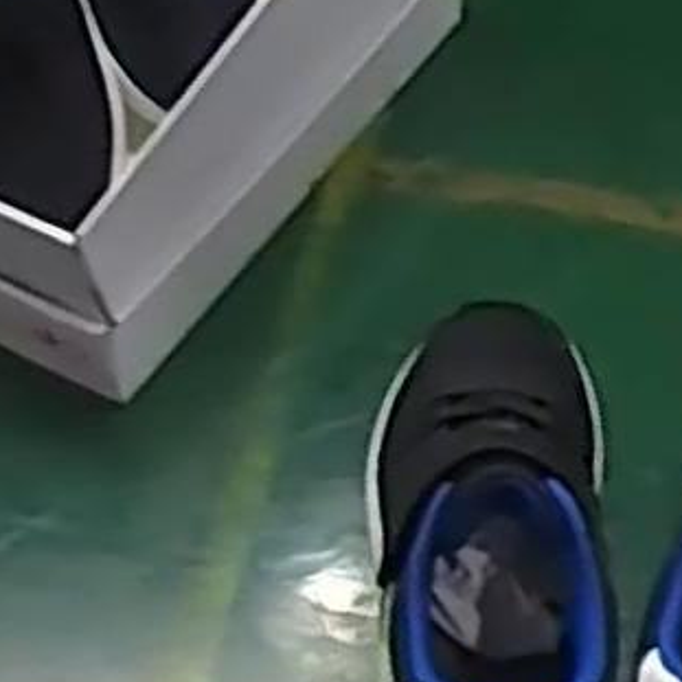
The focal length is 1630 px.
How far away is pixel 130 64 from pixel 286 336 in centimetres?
15.0

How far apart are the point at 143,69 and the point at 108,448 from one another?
17.8 centimetres

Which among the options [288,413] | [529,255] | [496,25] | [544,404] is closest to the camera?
[544,404]

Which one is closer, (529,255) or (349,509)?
(349,509)

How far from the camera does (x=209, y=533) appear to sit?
2.109 feet

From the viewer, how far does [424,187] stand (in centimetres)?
76.0

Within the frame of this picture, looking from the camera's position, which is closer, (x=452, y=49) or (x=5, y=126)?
(x=5, y=126)

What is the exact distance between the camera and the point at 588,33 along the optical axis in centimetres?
91.0

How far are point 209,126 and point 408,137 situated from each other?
195 mm

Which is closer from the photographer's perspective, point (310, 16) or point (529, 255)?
point (310, 16)

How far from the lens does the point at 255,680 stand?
59.8 centimetres

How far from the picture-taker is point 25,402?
0.689 m

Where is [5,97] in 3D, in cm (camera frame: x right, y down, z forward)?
(-12.6, -9.2, 60.7)

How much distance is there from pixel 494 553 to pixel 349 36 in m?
0.260

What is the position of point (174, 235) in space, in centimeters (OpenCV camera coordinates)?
(-6.7, -4.2, 65.2)

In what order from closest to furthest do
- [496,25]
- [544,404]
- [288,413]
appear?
[544,404] → [288,413] → [496,25]

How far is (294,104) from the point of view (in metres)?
0.687

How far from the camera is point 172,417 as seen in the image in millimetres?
675

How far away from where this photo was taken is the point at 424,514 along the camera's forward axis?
533 millimetres

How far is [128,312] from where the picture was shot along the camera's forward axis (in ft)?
2.114

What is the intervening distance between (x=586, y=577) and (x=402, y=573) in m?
0.059

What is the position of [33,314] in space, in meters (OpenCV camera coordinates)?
(-0.124, -0.011, 0.654)

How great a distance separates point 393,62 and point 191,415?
0.206 m
